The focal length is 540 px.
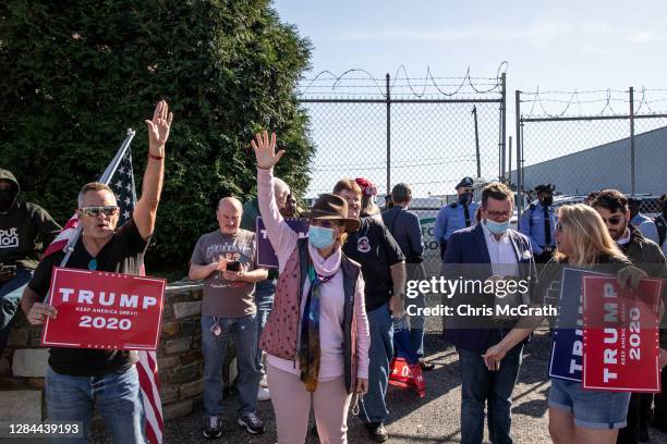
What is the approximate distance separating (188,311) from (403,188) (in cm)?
266

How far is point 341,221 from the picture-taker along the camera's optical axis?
3.10 metres

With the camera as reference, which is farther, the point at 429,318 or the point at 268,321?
the point at 429,318

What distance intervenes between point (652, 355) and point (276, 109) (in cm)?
477

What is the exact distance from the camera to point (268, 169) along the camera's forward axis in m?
3.04

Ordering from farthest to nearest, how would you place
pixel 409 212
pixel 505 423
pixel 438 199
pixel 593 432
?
1. pixel 438 199
2. pixel 409 212
3. pixel 505 423
4. pixel 593 432

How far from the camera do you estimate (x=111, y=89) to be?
555 cm

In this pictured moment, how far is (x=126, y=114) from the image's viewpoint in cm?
554

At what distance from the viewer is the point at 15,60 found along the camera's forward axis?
5.35 meters

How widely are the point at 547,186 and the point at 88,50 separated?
6.32m

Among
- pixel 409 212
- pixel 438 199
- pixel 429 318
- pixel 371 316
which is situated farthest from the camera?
pixel 438 199

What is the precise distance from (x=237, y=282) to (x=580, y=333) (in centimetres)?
267

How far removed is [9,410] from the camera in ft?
13.5

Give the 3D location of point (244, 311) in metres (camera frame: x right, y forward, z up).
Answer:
(-0.75, 4.53, -0.76)

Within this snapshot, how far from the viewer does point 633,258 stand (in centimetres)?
357

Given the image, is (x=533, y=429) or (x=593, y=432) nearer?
(x=593, y=432)

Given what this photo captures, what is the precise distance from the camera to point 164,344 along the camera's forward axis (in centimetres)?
458

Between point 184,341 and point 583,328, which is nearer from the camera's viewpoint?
point 583,328

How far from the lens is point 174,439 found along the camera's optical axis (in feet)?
14.3

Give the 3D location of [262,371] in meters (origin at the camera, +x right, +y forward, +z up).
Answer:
(-0.64, 4.77, -1.33)

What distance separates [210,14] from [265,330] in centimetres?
395

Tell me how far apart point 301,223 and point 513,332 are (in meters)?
1.95

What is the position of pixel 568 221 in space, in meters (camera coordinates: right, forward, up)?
(1.38, 3.15, 0.00)
